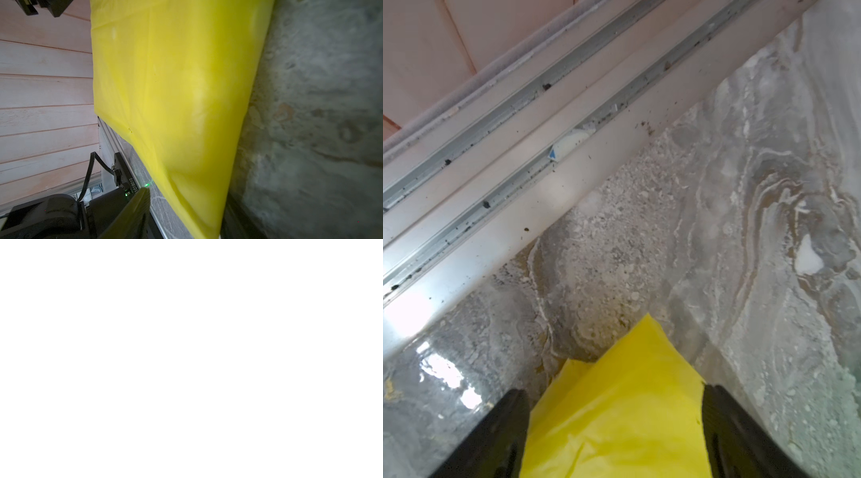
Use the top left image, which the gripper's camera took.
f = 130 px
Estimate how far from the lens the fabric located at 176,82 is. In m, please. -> About 0.074 m from the camera.
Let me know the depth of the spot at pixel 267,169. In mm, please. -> I'd say 70 mm.
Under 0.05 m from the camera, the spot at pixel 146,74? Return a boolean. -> False
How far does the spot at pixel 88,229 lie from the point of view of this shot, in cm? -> It's 16.5 cm away.
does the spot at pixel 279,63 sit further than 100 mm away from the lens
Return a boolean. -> False
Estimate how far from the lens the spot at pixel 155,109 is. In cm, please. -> Somewhere near 9.5 cm.
